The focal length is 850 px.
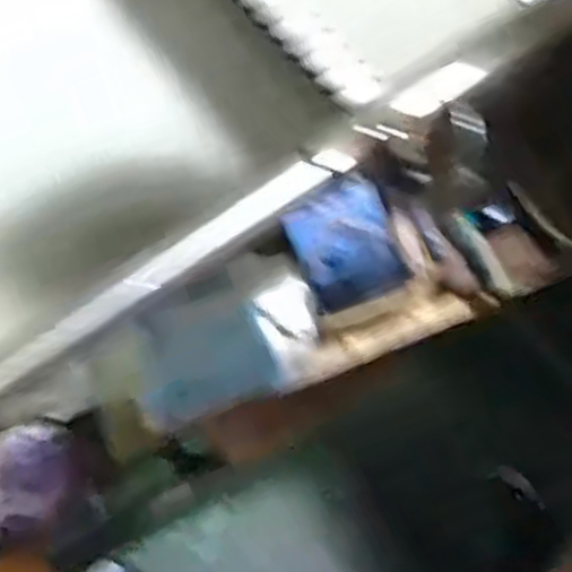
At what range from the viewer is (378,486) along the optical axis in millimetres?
1024

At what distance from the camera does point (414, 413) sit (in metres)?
0.995

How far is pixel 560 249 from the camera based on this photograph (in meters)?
0.649

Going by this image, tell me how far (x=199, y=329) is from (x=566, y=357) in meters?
0.427

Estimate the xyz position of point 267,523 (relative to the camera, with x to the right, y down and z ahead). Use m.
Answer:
(-0.027, 0.272, 1.060)

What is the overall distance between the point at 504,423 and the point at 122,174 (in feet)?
2.069

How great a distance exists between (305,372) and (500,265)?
0.157 meters

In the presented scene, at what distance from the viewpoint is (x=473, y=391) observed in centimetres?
95.0

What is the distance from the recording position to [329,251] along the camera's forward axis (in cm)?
60.5

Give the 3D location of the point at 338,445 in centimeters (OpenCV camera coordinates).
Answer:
(5.5, 17.7, 103.2)

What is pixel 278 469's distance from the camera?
105.6 centimetres

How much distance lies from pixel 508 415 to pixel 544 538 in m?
0.123

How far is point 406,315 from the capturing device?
65.1cm

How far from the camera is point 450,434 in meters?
0.975

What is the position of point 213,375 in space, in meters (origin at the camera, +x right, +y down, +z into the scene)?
(-0.052, 0.059, 0.600)

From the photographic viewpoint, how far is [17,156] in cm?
45.7

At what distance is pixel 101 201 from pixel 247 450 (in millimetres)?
685
